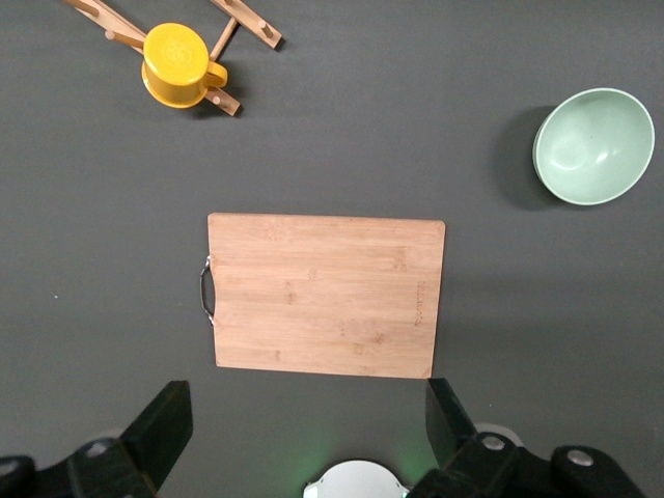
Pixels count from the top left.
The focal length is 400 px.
Operator: In the wrist-mounted camera's picture, how far above or below the tool's aim does the yellow cup appear in cm? Use signs: + is up.
Robot: 23.3
Operator: How far away from the fingertips is the cutting board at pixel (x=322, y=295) in cm?
Robot: 41.7
Operator: To get my fingers lined up with the yellow cup, which way and how far do I move sideways in cm? Positive means right.
Robot: -15.9
Operator: if the hand moves 71 cm straight ahead, does it still fall short of the yellow cup
Answer yes or no.
Robot: no
